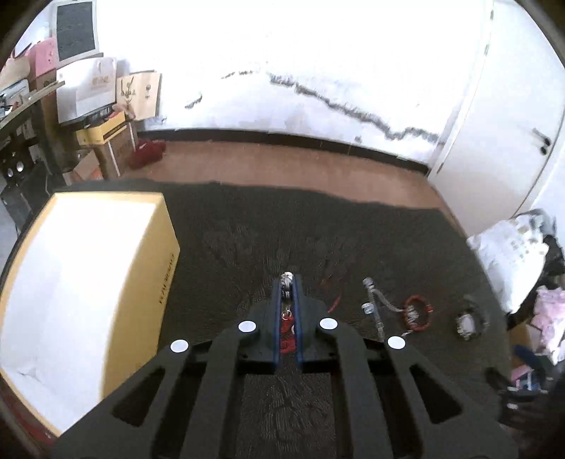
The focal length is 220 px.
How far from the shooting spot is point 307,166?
1.375 m

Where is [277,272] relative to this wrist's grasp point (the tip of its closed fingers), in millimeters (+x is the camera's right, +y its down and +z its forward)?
(-9, 28, 176)

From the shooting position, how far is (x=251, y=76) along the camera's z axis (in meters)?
1.133

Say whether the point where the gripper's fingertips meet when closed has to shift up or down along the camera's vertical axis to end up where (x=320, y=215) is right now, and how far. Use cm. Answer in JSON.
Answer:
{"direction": "up", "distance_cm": 5.9}

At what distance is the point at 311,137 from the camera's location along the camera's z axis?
1.473m

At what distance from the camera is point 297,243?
34.8 cm

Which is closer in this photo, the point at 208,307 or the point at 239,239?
the point at 208,307

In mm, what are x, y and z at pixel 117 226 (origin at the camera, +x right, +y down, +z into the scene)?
(-212, -3, 217)

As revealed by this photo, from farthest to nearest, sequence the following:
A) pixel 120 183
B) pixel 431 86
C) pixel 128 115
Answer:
pixel 431 86
pixel 128 115
pixel 120 183

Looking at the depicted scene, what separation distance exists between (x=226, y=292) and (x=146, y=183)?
0.323 meters

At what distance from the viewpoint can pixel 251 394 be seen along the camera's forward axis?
0.189m

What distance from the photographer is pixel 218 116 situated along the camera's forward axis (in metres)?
1.326

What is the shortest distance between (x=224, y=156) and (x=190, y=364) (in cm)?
142.0

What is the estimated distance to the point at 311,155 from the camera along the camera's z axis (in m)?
1.482

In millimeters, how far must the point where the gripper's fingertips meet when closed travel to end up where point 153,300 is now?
172

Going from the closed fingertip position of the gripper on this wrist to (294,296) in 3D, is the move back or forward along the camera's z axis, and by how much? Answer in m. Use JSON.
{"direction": "back", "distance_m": 0.032}

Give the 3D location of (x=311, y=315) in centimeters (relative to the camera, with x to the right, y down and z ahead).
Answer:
(1.2, 3.7, 8.6)

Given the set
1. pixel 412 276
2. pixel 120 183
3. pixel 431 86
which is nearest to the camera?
pixel 412 276

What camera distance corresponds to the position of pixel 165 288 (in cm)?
24.2

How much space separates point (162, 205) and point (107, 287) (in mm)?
116

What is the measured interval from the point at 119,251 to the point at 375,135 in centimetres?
170.5

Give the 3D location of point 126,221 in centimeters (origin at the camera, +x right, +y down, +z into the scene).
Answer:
(-19.6, -0.9, 22.0)

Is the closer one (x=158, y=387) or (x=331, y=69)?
(x=158, y=387)

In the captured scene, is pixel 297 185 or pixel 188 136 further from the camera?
pixel 188 136

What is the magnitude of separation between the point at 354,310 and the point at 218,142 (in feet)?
4.960

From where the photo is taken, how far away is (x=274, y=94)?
1.238 m

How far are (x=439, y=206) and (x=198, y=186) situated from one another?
1.679 meters
